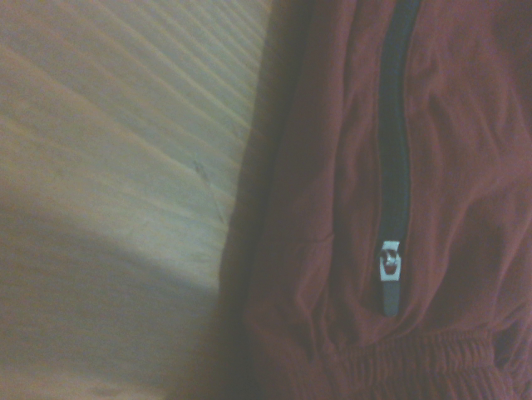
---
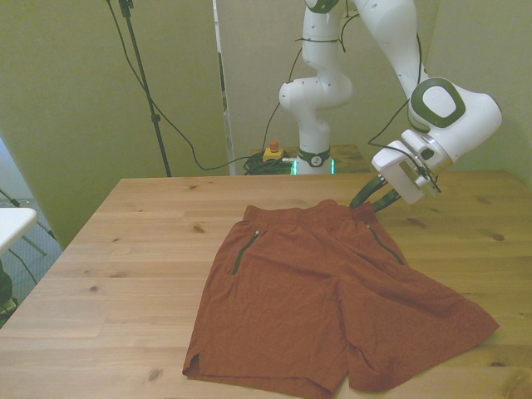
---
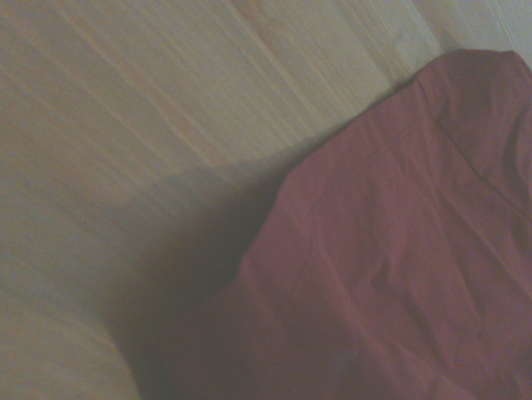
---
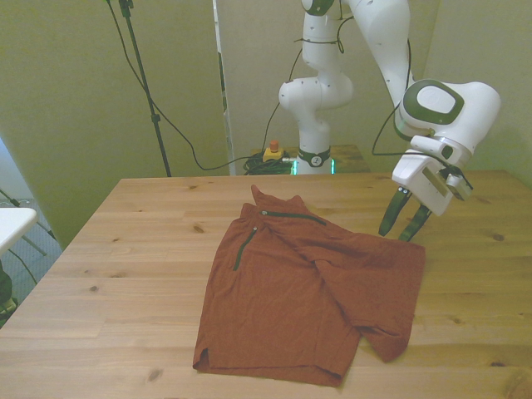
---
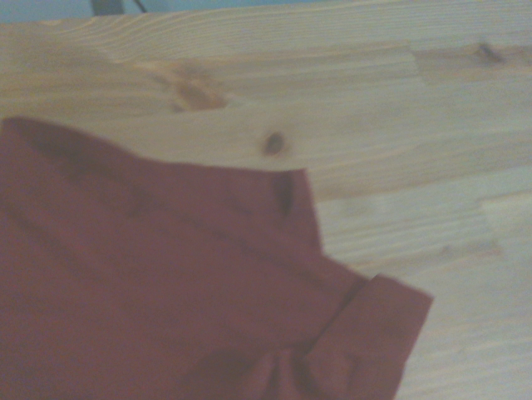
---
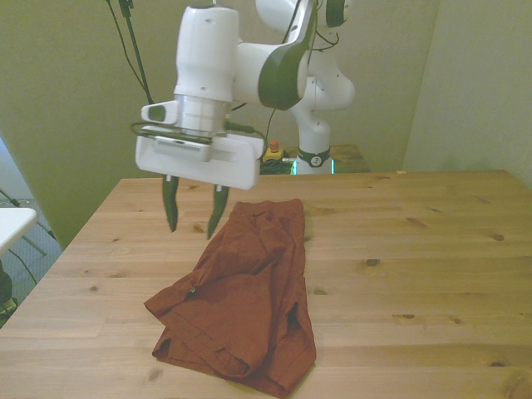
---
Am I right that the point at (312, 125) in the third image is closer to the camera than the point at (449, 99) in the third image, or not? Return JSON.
{"estimate": true}

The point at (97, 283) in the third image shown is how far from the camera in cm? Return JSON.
{"estimate_cm": 14.2}

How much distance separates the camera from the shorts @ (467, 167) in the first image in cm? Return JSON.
{"estimate_cm": 15.0}

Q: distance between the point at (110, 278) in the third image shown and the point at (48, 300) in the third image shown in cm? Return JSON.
{"estimate_cm": 1.8}

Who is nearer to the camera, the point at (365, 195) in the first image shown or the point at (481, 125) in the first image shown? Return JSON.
{"estimate": "point at (365, 195) in the first image shown"}

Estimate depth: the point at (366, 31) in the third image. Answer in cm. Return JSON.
{"estimate_cm": 24.5}

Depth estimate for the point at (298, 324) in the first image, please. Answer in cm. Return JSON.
{"estimate_cm": 12.5}

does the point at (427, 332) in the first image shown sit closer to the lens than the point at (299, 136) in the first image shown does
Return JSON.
{"estimate": false}

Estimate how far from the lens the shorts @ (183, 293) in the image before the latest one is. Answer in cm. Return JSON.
{"estimate_cm": 28.4}

